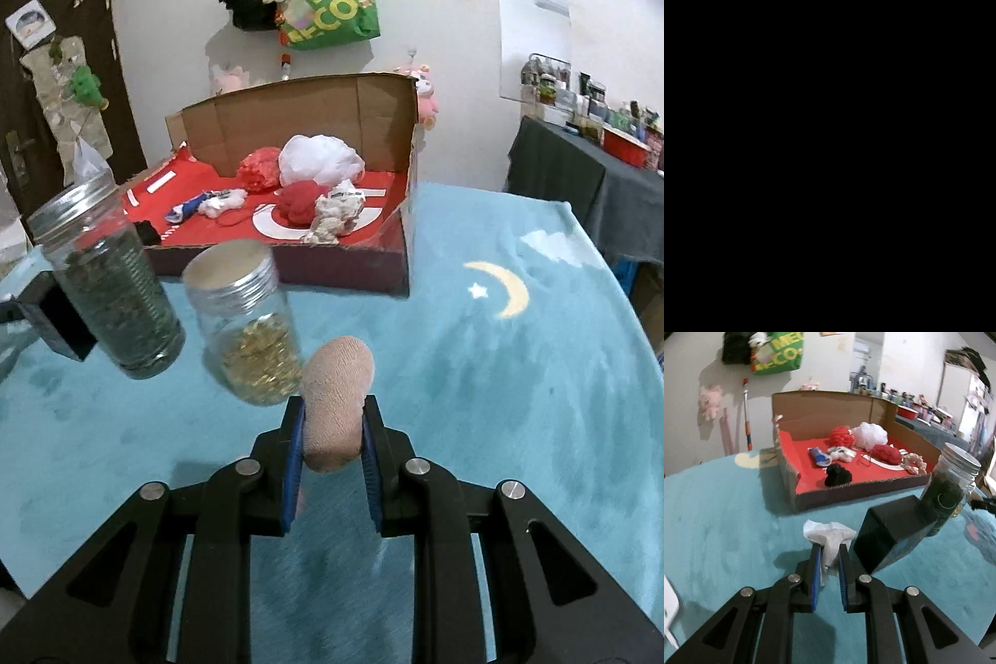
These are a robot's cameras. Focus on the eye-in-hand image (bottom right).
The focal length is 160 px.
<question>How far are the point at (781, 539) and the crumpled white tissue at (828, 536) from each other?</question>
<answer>3.0 inches</answer>
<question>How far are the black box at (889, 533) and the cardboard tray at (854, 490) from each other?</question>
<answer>4.2 inches</answer>
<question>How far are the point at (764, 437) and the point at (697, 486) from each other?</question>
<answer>40.8 inches</answer>
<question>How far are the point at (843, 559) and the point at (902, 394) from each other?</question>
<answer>66.1 inches</answer>
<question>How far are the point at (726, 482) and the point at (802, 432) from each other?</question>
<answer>9.1 inches</answer>
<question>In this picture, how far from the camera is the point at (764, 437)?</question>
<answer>44.2 inches</answer>
